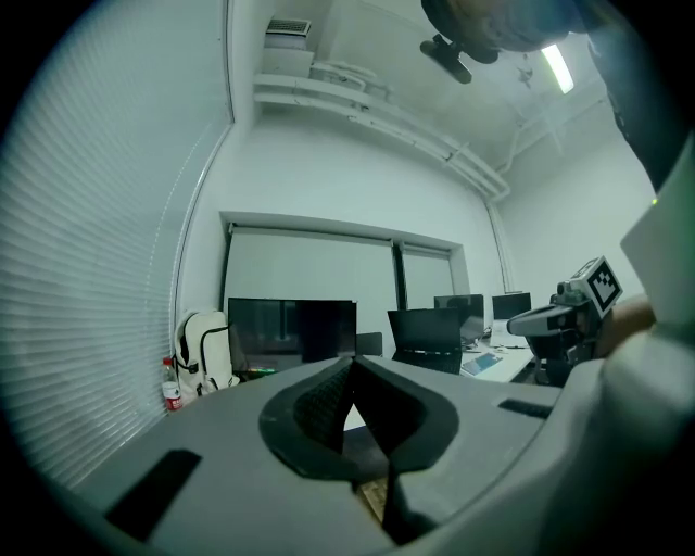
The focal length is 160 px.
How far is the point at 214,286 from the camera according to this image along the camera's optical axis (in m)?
0.904

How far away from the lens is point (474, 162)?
1.488 metres

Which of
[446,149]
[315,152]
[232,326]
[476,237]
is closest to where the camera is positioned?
[232,326]

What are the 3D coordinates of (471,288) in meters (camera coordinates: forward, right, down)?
(1.509, 1.324, 0.124)

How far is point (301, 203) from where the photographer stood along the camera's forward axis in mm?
1076

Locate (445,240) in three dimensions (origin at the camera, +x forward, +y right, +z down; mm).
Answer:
(1502, 993, -368)

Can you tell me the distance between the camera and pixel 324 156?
4.054 feet

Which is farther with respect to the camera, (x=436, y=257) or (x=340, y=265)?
(x=436, y=257)

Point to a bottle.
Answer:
(169, 388)

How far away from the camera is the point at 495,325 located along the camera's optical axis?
1152 mm

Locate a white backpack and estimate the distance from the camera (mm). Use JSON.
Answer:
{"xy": [204, 353], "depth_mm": 463}

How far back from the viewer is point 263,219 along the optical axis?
1.045 meters

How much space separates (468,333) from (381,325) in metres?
0.743

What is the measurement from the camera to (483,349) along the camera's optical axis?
107.9 cm

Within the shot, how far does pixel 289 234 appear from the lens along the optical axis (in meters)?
1.160

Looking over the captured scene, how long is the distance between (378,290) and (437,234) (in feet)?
2.760

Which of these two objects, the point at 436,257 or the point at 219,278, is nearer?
the point at 219,278

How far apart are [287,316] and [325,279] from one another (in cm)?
49.0

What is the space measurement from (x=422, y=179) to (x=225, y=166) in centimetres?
188.2
